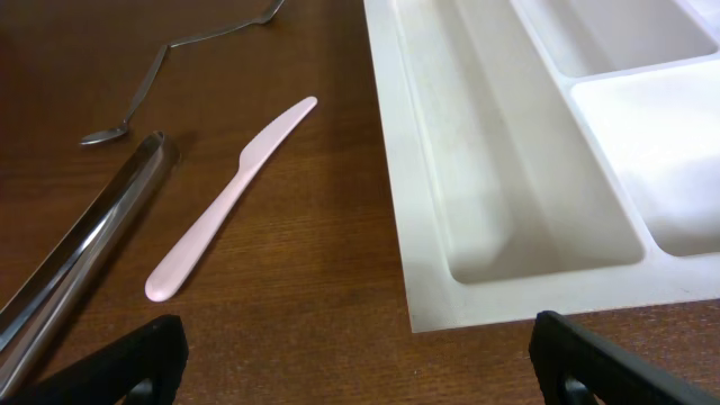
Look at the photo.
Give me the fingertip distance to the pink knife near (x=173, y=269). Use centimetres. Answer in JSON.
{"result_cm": 16.7}

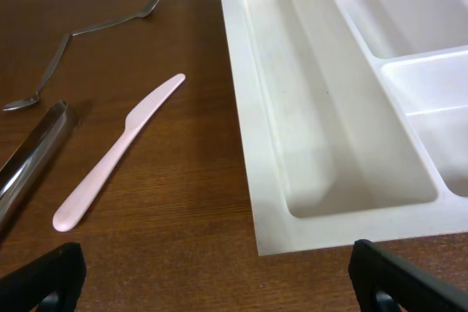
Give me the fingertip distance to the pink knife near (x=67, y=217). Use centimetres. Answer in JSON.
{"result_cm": 16.7}

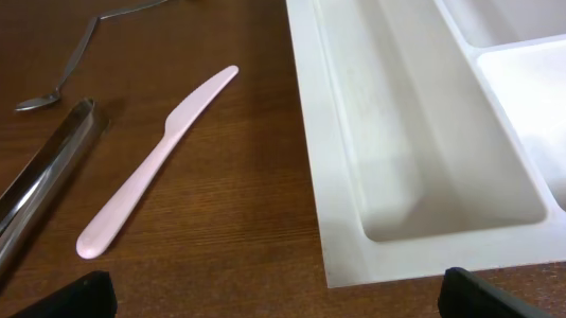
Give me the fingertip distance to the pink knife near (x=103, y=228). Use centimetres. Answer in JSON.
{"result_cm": 16.6}

